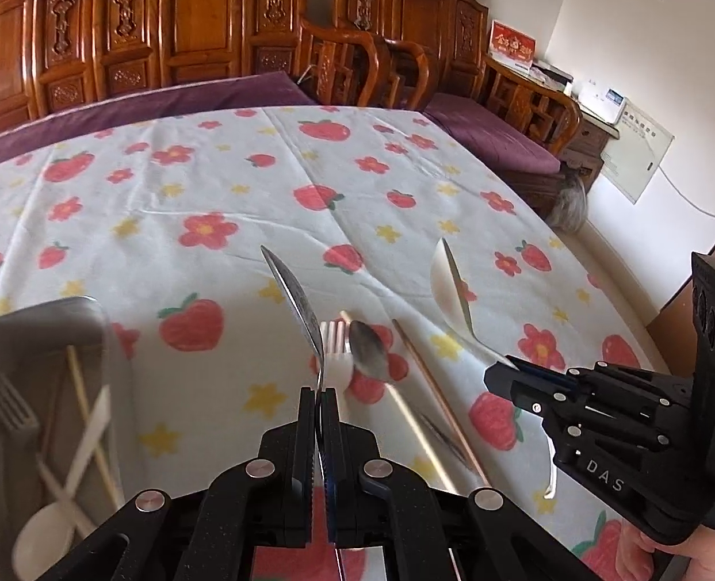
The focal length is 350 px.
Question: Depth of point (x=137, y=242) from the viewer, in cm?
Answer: 27.6 centimetres

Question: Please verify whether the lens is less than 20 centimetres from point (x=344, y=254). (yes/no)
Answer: no

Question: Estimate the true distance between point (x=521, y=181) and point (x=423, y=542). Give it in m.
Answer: 1.117 metres

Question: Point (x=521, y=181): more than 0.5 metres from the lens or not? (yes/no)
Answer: yes

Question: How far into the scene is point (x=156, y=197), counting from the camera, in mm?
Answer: 322 millimetres

